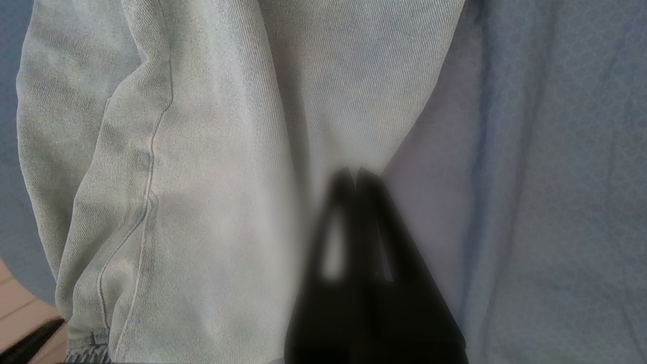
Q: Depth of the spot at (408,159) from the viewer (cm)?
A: It's about 21.6 cm away.
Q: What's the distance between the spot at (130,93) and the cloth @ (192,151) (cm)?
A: About 5.7 cm.
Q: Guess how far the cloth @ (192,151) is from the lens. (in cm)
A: 22.5 cm from the camera.
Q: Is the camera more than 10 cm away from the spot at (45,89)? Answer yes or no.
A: Yes.
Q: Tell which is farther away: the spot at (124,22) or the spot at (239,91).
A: My answer is the spot at (124,22).
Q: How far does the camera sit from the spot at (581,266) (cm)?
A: The camera is 20.2 cm from the spot at (581,266).
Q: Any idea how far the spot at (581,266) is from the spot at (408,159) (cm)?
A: Close to 12.6 cm.
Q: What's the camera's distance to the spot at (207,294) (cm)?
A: Approximately 24.0 cm.
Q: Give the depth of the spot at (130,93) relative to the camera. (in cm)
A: It's 22.0 cm away.
